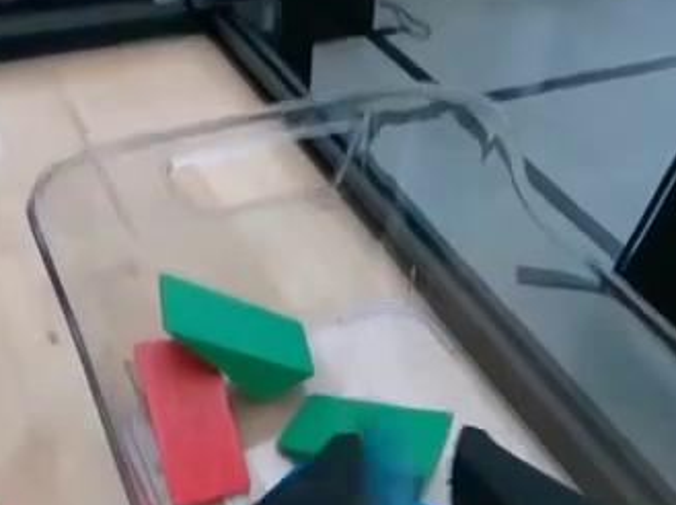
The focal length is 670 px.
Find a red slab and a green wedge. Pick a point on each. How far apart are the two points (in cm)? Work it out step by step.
Red slab: at (190, 425), depth ≈ 25.5 cm
Green wedge: at (237, 333), depth ≈ 25.9 cm
Offset across the image ≈ 3.9 cm
Depth offset = 25.9 − 25.5 = 0.4 cm
Straight-line distance = √(offset across the image² + depth offset²) = √(3.9² + 0.4²) = 3.9 cm
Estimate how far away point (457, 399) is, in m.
0.291
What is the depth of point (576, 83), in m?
2.353
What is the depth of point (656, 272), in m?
1.449
